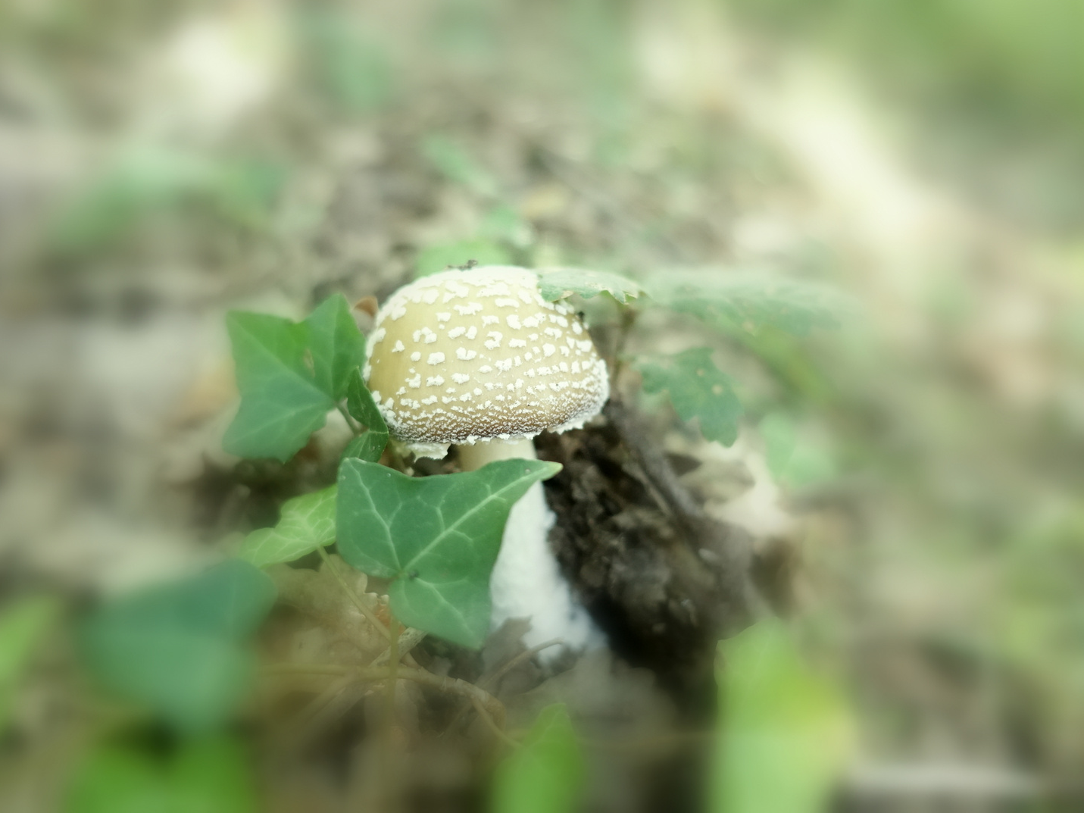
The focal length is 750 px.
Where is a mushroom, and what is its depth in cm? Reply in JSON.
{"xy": [493, 411], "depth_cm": 19.8}
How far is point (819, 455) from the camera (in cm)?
24.7
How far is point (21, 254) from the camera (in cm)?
19.4
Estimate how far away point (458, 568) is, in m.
0.153
